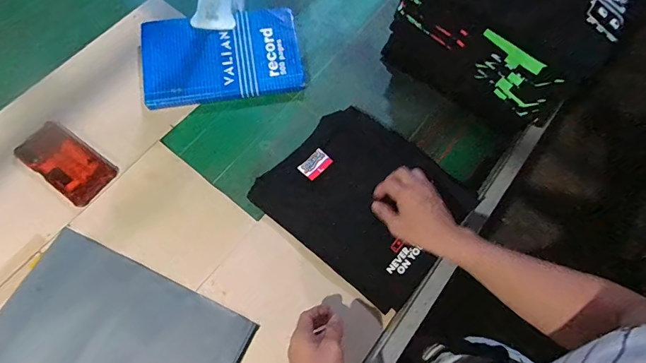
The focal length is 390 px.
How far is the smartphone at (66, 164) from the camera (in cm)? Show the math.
Opposite edges: (32, 134), (100, 190)
Actual span across the line of sight ≈ 14.7 cm
Span in pixels = √((100 - 32)² + (190 - 134)²) = 88 px
Depth = focal length · actual span / span in pixels = 390 · 14.7 / 88 = 65.1 cm
